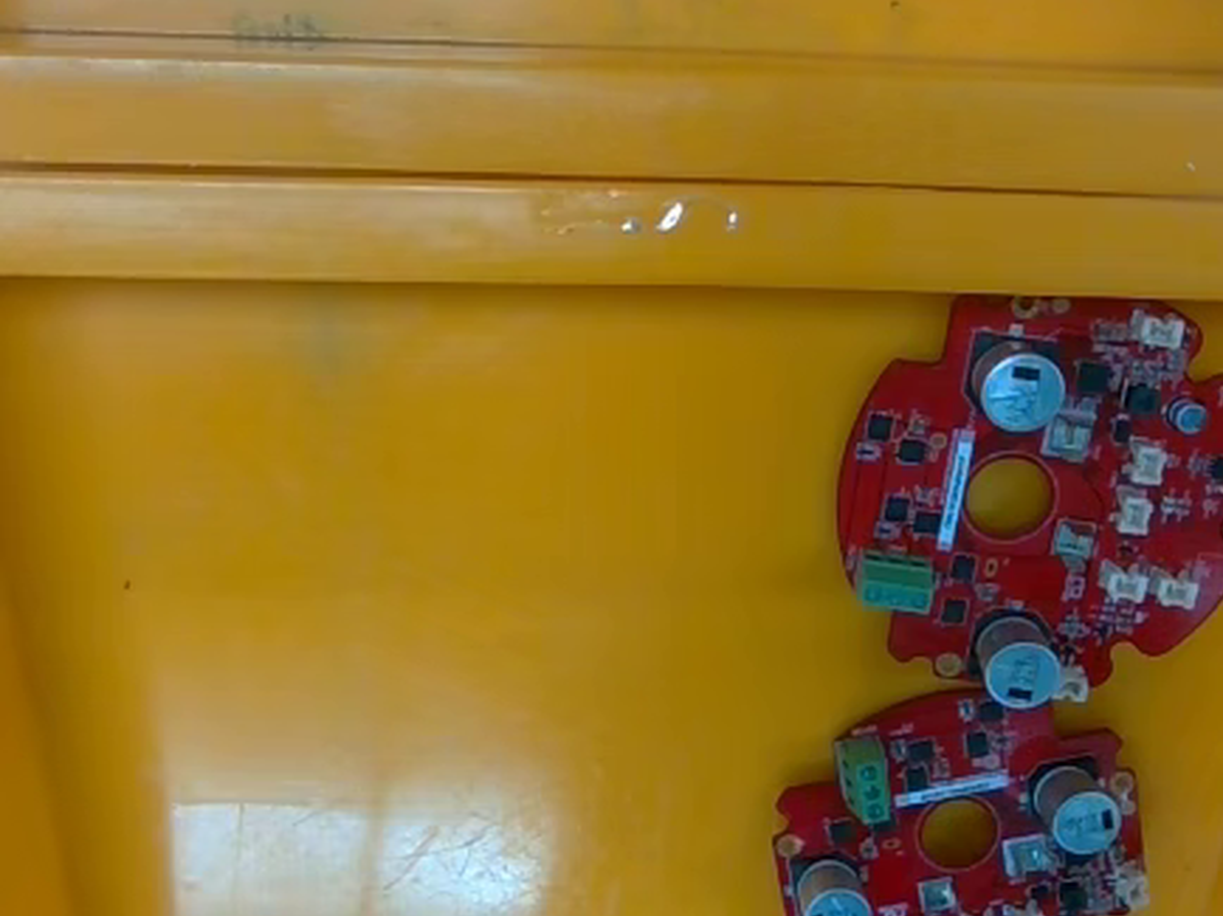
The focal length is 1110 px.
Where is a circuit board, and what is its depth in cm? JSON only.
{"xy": [858, 866], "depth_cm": 27.2}
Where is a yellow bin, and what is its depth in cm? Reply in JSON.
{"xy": [452, 252], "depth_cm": 16.5}
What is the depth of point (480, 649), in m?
0.261
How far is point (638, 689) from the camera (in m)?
0.266
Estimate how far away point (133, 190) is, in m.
0.159
